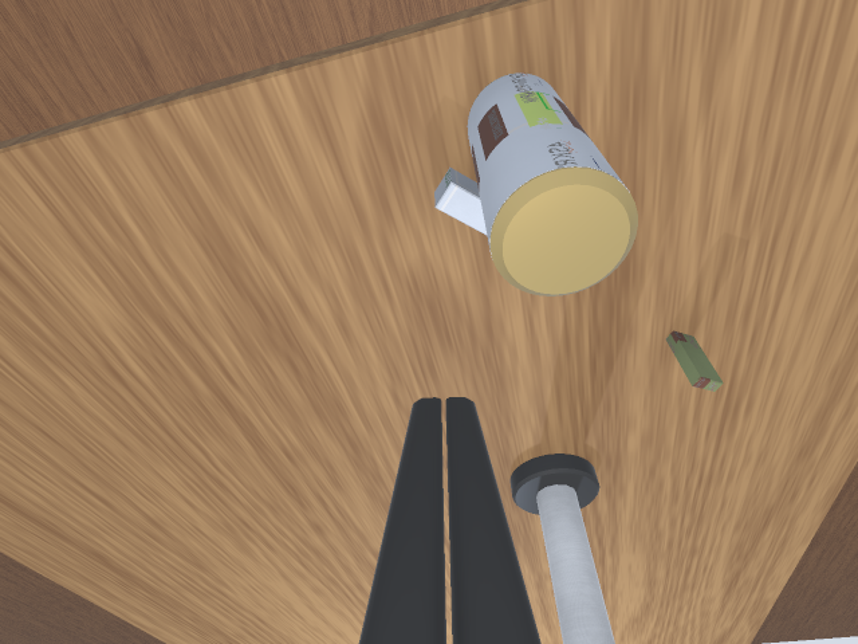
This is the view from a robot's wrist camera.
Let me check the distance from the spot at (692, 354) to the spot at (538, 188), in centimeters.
26 cm
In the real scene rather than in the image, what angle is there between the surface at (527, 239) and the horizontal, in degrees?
0 deg
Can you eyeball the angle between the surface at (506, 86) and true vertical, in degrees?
0 deg
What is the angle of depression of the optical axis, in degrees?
50 deg
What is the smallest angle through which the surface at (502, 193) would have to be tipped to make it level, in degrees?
89 deg
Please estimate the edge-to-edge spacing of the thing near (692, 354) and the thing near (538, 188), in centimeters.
19 cm
